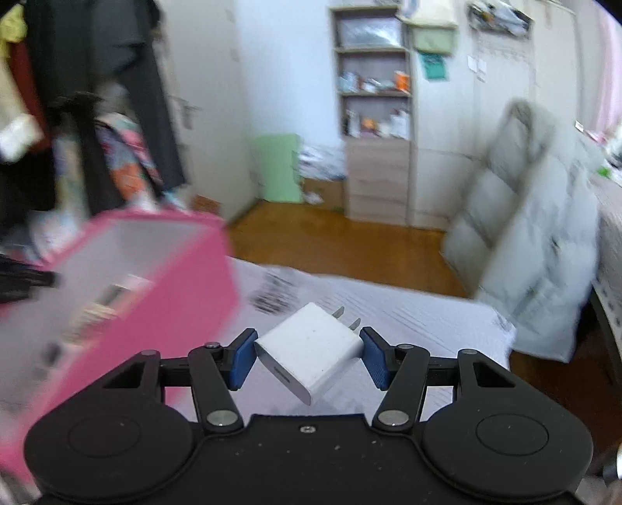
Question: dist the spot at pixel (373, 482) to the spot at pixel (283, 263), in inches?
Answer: 67.7 inches

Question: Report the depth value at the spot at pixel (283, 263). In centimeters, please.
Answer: 175.1 centimeters

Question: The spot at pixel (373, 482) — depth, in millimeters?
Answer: 40 millimeters

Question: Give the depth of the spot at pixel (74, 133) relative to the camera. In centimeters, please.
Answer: 71.6 centimeters

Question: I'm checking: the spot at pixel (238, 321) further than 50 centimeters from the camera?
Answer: No

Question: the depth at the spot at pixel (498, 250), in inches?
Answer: 21.8 inches

